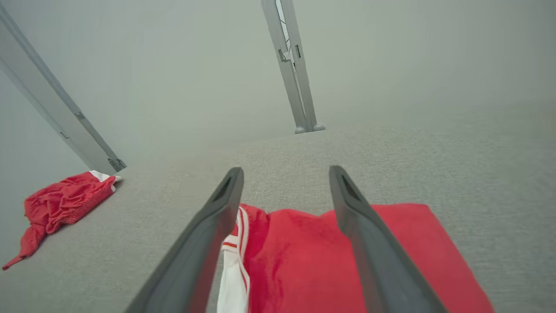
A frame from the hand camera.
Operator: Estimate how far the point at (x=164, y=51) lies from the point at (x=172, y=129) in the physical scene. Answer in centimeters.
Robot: 32.0
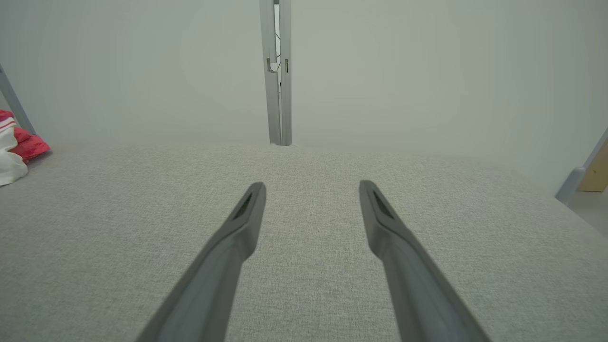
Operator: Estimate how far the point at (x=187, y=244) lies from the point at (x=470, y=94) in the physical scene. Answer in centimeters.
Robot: 79.2
